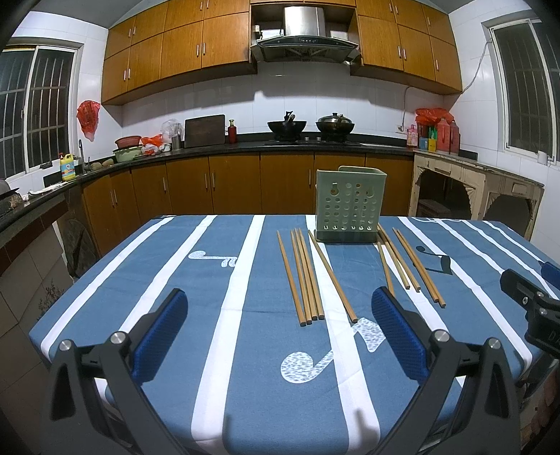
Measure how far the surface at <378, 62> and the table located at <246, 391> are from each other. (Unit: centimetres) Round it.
211 centimetres
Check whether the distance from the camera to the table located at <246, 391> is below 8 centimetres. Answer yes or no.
no
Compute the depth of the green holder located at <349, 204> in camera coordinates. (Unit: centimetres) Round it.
41 centimetres
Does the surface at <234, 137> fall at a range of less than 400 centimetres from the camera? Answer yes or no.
yes
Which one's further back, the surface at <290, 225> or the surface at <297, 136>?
the surface at <297, 136>
